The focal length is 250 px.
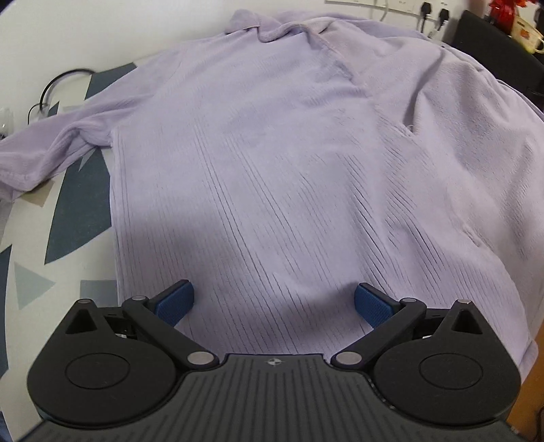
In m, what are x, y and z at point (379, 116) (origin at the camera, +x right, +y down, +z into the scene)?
(0.099, -0.100, 0.206)

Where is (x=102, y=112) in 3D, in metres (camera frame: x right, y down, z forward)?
(-0.202, -0.131, 0.228)

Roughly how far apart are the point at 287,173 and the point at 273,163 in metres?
0.014

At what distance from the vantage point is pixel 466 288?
136mm

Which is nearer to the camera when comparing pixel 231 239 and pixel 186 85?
pixel 231 239

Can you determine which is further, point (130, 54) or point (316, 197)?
point (130, 54)

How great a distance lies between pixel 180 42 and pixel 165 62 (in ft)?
0.383

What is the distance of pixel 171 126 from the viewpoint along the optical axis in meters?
0.209

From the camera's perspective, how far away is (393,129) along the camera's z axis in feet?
0.646

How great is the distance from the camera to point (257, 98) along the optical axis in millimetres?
221

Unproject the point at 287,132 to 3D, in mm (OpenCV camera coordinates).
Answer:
(12, -75, 201)

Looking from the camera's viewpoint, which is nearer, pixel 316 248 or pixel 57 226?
pixel 316 248

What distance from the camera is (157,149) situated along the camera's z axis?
19.8 cm

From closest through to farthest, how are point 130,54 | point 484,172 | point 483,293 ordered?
point 483,293, point 484,172, point 130,54

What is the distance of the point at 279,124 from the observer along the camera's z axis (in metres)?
0.204

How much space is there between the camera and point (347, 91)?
0.735 feet

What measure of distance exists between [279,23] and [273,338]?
0.444 meters

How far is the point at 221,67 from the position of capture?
0.251 metres

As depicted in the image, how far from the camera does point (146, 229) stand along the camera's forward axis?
164 millimetres

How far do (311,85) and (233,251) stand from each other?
188 millimetres

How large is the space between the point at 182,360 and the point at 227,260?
0.302ft

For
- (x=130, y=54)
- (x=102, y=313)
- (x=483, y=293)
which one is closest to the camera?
(x=102, y=313)

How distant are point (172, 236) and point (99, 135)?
0.540ft
